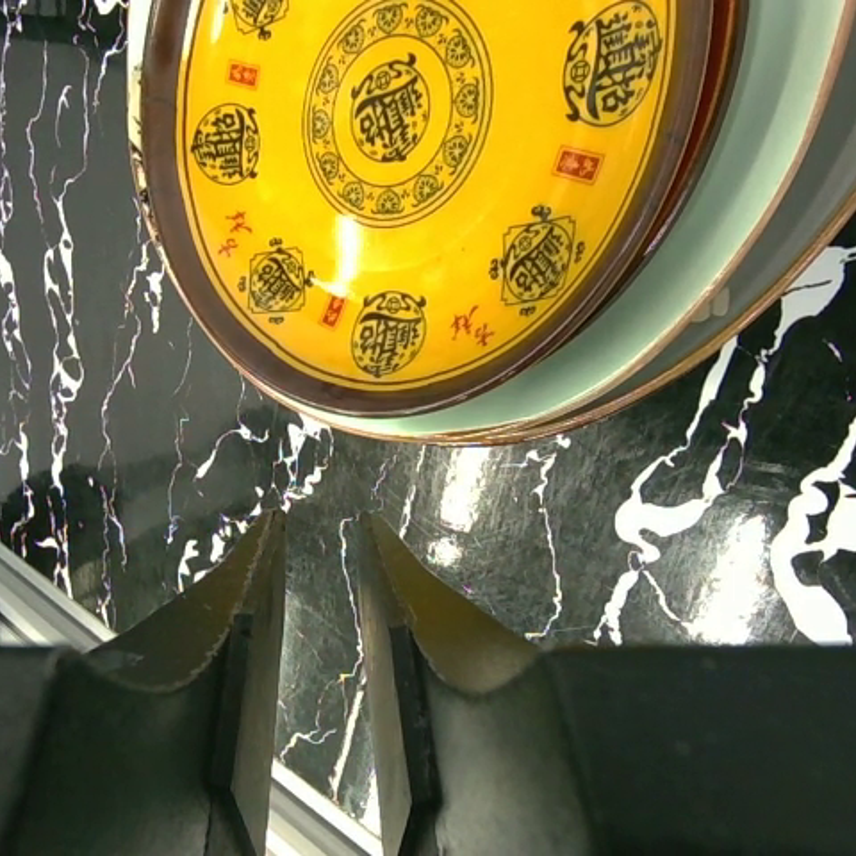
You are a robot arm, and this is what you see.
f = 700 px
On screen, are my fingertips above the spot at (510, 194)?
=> No.
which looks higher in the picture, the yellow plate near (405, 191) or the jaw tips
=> In the picture, the yellow plate near (405, 191) appears higher than the jaw tips.
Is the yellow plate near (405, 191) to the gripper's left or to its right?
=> Going by the photo, right.
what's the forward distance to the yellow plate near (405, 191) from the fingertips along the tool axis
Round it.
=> The yellow plate near (405, 191): 8 cm.
